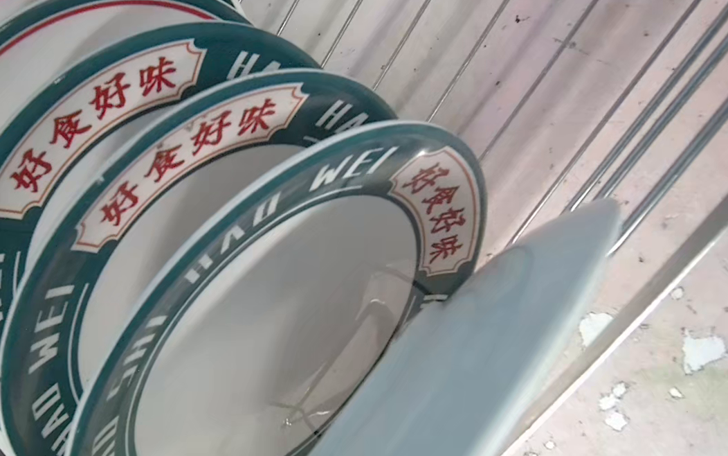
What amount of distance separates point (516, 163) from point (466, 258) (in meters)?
0.078

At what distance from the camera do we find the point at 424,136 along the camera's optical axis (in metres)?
0.147

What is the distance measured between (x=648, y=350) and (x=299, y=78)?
200 mm

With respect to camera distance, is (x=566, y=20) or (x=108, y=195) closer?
(x=108, y=195)

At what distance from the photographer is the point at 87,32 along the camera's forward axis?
13.7 cm

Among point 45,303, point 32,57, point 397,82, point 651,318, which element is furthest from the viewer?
point 397,82

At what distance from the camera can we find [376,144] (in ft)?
0.443

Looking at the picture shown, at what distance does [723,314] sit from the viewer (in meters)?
0.242

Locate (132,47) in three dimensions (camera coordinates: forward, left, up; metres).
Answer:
(0.128, 0.065, 0.048)

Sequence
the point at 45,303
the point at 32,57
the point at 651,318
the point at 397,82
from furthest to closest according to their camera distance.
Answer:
the point at 397,82 → the point at 651,318 → the point at 32,57 → the point at 45,303

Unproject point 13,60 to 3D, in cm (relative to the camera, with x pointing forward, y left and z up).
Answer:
(12.6, 10.4, 4.8)

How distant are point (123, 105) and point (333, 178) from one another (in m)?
0.067

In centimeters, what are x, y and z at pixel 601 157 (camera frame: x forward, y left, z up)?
(25.6, -10.1, 2.6)

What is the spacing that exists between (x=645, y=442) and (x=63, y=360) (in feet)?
0.825

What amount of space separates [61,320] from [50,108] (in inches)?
2.20

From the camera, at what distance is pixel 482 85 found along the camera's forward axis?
0.267m

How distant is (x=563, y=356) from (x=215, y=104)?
0.202 metres

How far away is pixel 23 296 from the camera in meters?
0.104

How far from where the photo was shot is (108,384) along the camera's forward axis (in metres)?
0.103

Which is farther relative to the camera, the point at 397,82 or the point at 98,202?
the point at 397,82

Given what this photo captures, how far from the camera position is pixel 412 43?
0.275 m

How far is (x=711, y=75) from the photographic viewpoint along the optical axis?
25.3 centimetres

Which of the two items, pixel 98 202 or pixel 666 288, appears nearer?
pixel 98 202
